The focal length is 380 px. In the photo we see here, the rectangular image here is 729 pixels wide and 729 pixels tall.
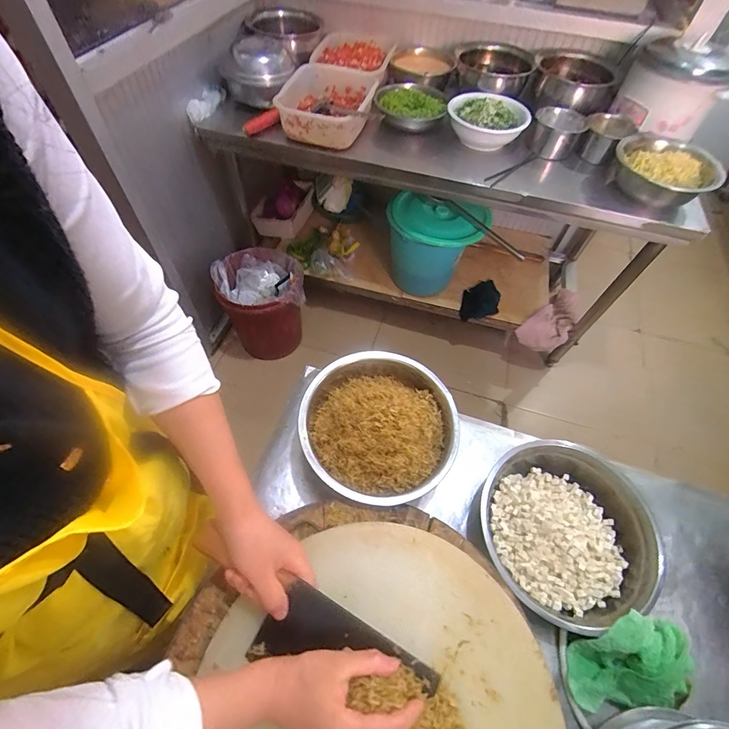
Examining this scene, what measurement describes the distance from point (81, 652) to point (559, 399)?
1.80 metres

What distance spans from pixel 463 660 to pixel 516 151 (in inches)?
53.76

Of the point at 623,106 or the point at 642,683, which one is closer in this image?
the point at 642,683

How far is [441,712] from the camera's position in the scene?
37.2 cm

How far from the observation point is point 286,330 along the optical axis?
147.5cm

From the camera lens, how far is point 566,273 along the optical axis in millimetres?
2068

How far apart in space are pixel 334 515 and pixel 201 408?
0.23 m

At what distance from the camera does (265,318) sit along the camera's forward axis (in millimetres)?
1438

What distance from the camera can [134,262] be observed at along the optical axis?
12.40 inches

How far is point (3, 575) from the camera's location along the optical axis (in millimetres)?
207

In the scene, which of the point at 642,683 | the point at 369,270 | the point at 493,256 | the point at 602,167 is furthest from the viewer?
the point at 493,256

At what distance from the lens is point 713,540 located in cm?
61.4

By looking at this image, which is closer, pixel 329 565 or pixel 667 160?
pixel 329 565

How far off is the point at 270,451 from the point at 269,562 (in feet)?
0.81

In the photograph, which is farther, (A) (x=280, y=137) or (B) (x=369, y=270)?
(B) (x=369, y=270)

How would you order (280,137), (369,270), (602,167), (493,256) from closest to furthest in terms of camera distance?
(280,137), (602,167), (369,270), (493,256)

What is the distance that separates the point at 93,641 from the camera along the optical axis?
14.78 inches

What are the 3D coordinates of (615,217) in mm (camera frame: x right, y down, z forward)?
(741, -435, 1124)

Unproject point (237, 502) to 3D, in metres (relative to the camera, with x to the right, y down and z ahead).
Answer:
(-0.126, 0.137, 0.379)

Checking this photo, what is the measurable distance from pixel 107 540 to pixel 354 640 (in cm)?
25.5

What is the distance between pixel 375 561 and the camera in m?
0.46

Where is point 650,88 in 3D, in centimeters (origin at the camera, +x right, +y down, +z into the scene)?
(88.9, -85.9, 118.5)

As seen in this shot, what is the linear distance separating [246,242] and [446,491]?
52.30 inches
